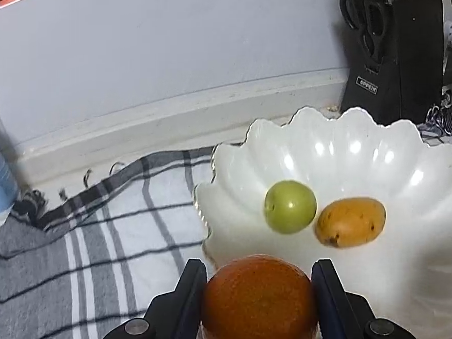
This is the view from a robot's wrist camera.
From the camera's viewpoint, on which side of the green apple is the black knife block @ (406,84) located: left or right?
right

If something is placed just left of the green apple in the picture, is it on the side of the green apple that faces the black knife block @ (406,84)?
no

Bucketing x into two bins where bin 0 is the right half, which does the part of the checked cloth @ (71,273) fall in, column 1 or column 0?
column 1

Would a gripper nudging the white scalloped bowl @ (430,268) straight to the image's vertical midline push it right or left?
left

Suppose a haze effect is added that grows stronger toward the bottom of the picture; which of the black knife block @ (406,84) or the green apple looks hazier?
the green apple

